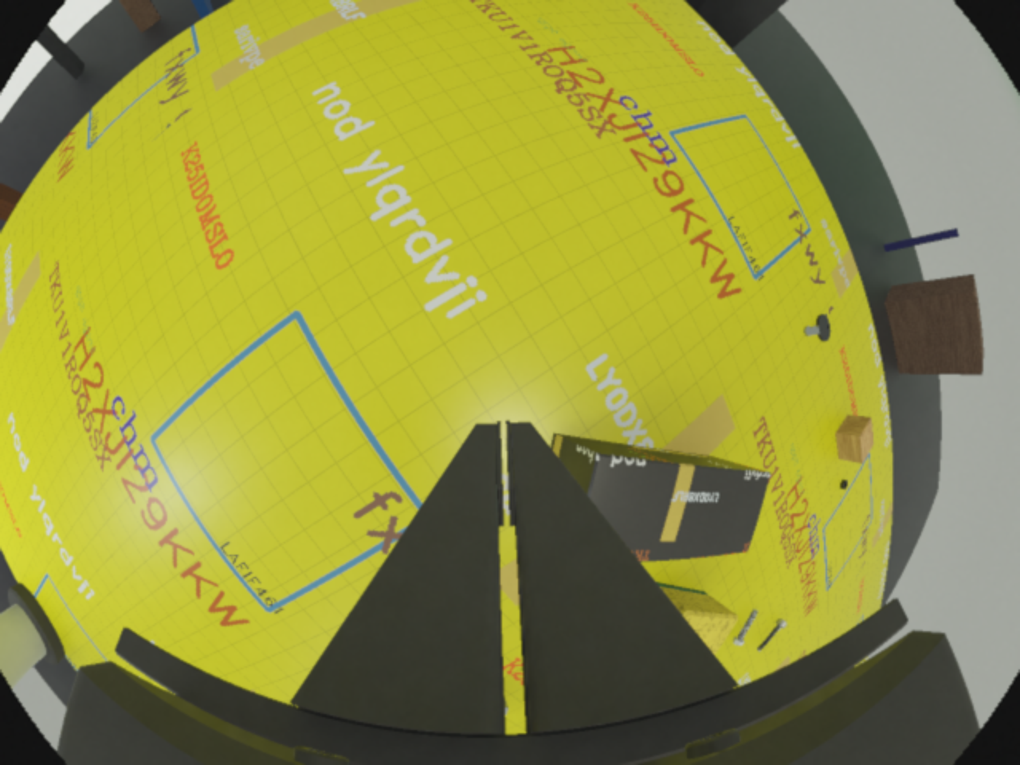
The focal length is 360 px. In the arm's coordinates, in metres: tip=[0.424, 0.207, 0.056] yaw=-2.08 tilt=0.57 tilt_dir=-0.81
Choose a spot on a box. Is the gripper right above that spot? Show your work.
Box: at (668, 498)
Where the gripper would land: (470, 409)
Error right in the picture ≈ 0.070 m
Error up in the picture ≈ -0.035 m
Picture right, in the arm's axes = (cos(yaw), sin(yaw)) = (cos(-2.08), sin(-2.08)) = (-0.487, -0.873)
Picture up, in the arm's axes = (-sin(yaw), cos(yaw)) = (0.873, -0.487)
Move = error right · picture right + error up · picture up = 0.070 · (-0.487, -0.873) + (-0.035) · (0.873, -0.487) = (-0.065, -0.044) m
New position = tip + move = (0.424, 0.207) + (-0.065, -0.044) = (0.359, 0.163) m
Distance to move = √((-0.065)² + (-0.044)²) = 0.078 m
Lined up (within 0.02 m)? 0.078 ≥ 0.02, so no
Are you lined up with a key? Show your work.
Key: at (819, 329)
Where the gripper would land: (470, 409)
Error right in the picture ≈ 0.271 m
Error up in the picture ≈ 0.045 m
Picture right, in the arm's axes = (cos(yaw), sin(yaw)) = (cos(-2.08), sin(-2.08)) = (-0.487, -0.873)
Picture up, in the arm's axes = (-sin(yaw), cos(yaw)) = (0.873, -0.487)
Move = error right · picture right + error up · picture up = 0.271 · (-0.487, -0.873) + 0.045 · (0.873, -0.487) = (-0.093, -0.258) m
New position = tip + move = (0.424, 0.207) + (-0.093, -0.258) = (0.331, -0.051) m
Distance to move = √((-0.093)² + (-0.258)²) = 0.274 m
Lined up (within 0.02 m)? 0.274 ≥ 0.02, so no
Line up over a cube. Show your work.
Cube: at (855, 439)
Where the gripper would land: (470, 409)
Error right in the picture ≈ 0.309 m
Error up in the picture ≈ -0.046 m
Picture right, in the arm's axes = (cos(yaw), sin(yaw)) = (cos(-2.08), sin(-2.08)) = (-0.487, -0.873)
Picture up, in the arm's axes = (-sin(yaw), cos(yaw)) = (0.873, -0.487)
Move = error right · picture right + error up · picture up = 0.309 · (-0.487, -0.873) + (-0.046) · (0.873, -0.487) = (-0.191, -0.247) m
New position = tip + move = (0.424, 0.207) + (-0.191, -0.247) = (0.233, -0.040) m
Distance to move = √((-0.191)² + (-0.247)²) = 0.312 m
Lined up before the move (within 0.02 m)? 0.312 ≥ 0.02, so no
